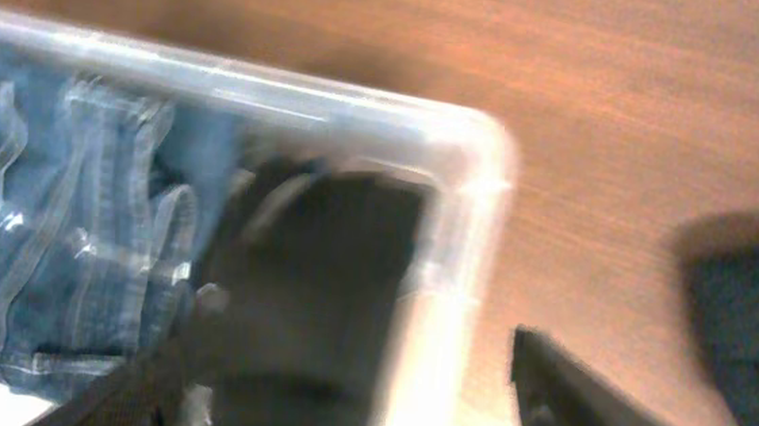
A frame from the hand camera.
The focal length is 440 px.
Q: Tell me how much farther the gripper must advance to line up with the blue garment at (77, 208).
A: 183 millimetres
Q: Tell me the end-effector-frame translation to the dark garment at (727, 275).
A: 276 millimetres to the right; 103 millimetres down; 183 millimetres forward
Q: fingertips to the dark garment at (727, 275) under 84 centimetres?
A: Yep
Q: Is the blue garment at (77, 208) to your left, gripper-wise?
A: Yep
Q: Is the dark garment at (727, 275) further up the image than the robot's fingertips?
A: Yep
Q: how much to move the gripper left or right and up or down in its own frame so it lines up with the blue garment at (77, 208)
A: 164 millimetres to the left; 53 millimetres down
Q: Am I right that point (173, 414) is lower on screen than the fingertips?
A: Yep
